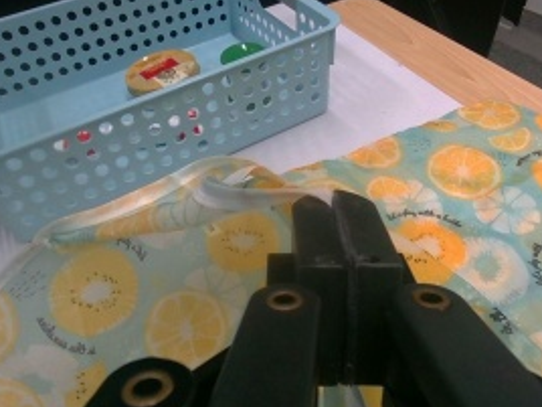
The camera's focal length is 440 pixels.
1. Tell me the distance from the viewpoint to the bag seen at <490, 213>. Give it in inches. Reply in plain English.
The depth of the bag seen at <490, 213> is 11.4 in.
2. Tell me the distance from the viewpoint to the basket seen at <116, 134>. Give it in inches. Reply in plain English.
The depth of the basket seen at <116, 134> is 11.8 in.
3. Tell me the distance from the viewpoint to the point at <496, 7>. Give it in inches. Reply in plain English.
The depth of the point at <496, 7> is 46.1 in.
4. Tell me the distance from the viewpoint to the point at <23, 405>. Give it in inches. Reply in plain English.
The depth of the point at <23, 405> is 9.4 in.
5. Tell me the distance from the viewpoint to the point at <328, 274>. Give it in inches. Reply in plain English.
The depth of the point at <328, 274> is 3.2 in.
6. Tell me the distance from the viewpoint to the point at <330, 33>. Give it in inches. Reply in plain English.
The depth of the point at <330, 33> is 13.0 in.
